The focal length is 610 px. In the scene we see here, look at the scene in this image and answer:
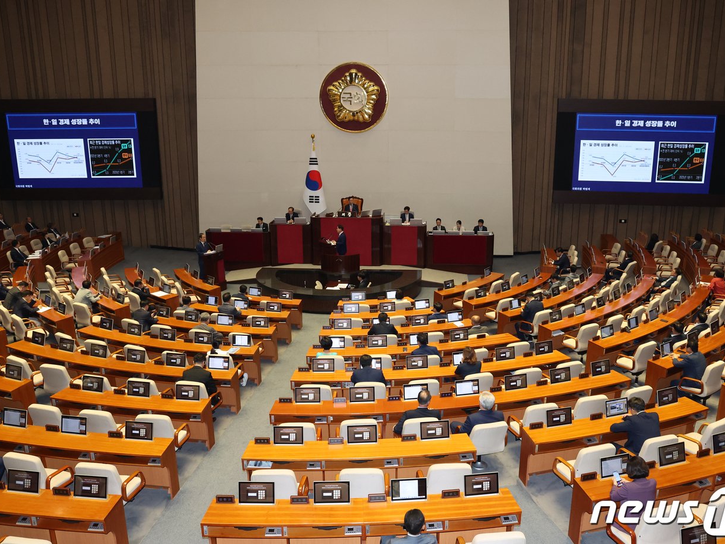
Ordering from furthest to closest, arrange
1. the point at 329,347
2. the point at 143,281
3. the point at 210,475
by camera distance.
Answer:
the point at 143,281
the point at 329,347
the point at 210,475

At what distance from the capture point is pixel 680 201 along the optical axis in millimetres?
18918

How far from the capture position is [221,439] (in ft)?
28.9

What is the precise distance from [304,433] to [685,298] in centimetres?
917

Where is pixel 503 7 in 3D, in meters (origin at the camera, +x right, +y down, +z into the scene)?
(4.12, -7.73, 18.06)

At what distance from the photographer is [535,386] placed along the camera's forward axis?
8.67 metres

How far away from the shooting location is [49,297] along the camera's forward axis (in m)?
13.4

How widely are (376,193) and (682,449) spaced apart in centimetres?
1407

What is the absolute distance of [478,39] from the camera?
60.1 feet

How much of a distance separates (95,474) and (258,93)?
14.9 metres

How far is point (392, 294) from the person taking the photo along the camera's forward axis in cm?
1366

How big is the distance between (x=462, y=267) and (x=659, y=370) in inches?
361

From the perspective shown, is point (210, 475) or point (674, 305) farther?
point (674, 305)

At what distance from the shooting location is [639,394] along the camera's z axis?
8128 millimetres

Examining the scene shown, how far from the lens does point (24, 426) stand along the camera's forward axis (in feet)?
24.8

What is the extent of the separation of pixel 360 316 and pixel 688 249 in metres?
9.77

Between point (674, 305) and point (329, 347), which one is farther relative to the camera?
point (674, 305)

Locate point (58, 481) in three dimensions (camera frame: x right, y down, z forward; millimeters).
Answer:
(-3378, 2319, 6752)

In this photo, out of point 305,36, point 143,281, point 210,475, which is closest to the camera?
point 210,475

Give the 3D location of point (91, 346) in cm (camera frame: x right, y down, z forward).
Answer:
(-446, 123, 1004)

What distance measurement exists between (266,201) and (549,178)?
29.7ft

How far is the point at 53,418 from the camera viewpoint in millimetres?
7795

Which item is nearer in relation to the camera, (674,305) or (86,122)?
(674,305)
